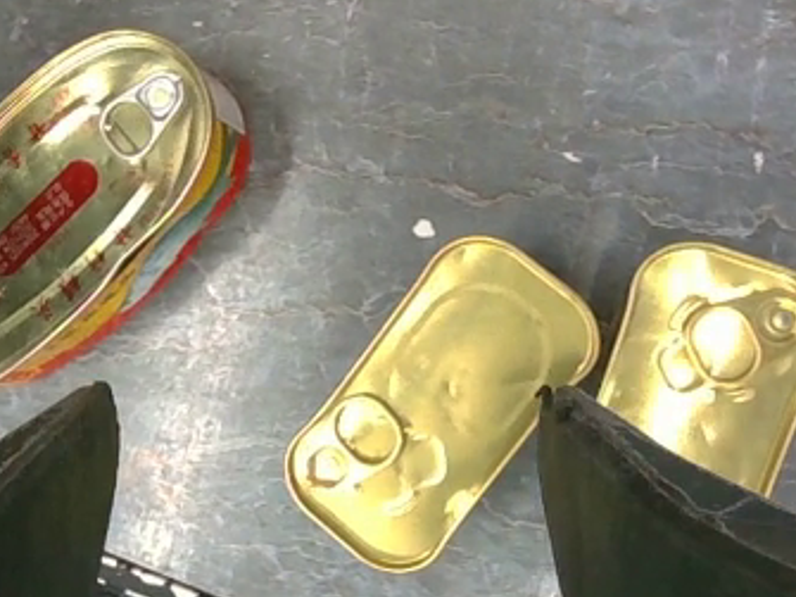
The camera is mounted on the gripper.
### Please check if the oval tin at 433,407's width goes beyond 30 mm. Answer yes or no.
yes

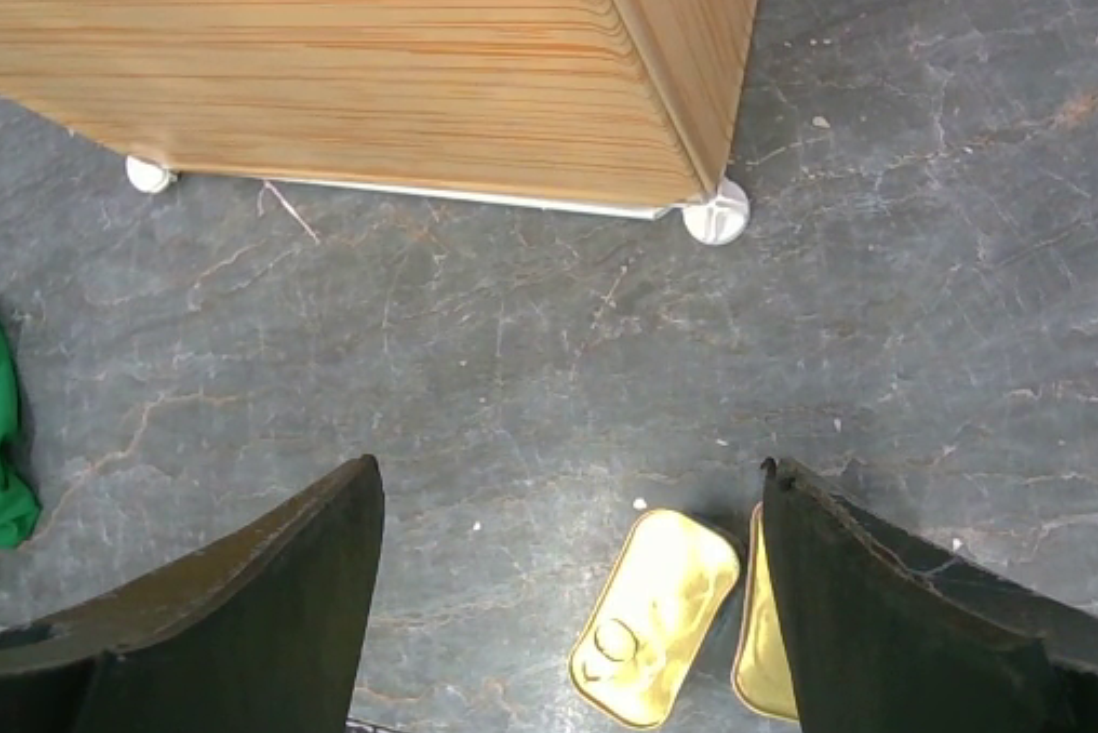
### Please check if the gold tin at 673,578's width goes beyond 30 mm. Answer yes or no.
yes

